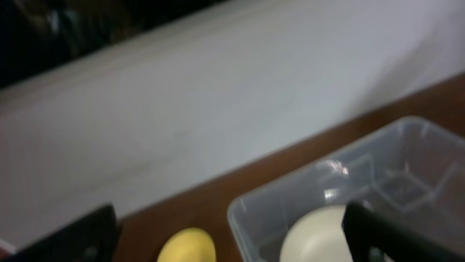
From the current fingertip position, the cream plate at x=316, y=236 is reached by moving 14.6 cm to the right, 27.5 cm down and 21.8 cm forward.
Counting only the direction the gripper points, the yellow bowl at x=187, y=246 is ahead of the jaw tips by 25.7 cm.
For the TCP to aim directly at the yellow bowl, the required in-plane correction is 9.4 cm to the left and 35.0 cm down.
